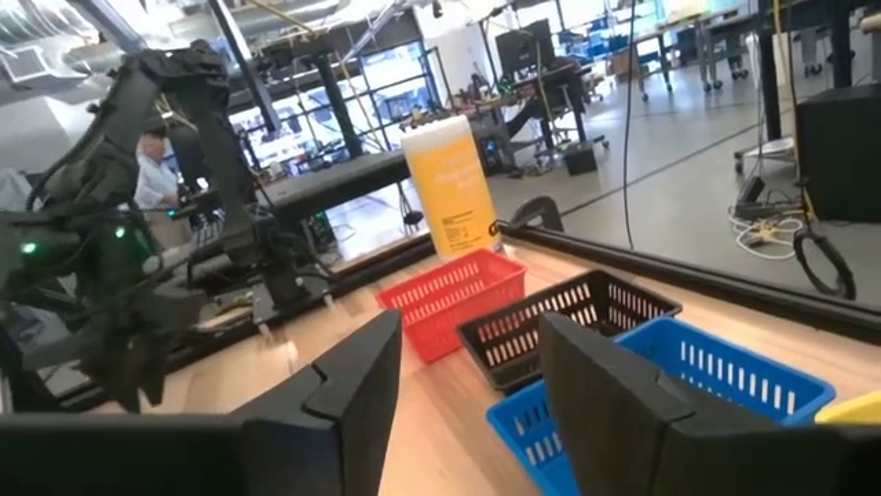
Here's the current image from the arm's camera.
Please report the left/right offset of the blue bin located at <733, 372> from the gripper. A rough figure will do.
171 mm to the right, more or less.

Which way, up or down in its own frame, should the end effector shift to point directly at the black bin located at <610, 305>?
Go down.

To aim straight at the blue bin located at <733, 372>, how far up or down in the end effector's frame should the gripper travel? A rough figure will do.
Around 109 mm down, I think.

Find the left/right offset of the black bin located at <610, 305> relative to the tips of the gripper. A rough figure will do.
152 mm to the right, more or less.

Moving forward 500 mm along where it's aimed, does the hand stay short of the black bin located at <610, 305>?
No.

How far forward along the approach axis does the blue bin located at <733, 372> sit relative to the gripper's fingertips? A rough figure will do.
Close to 133 mm.

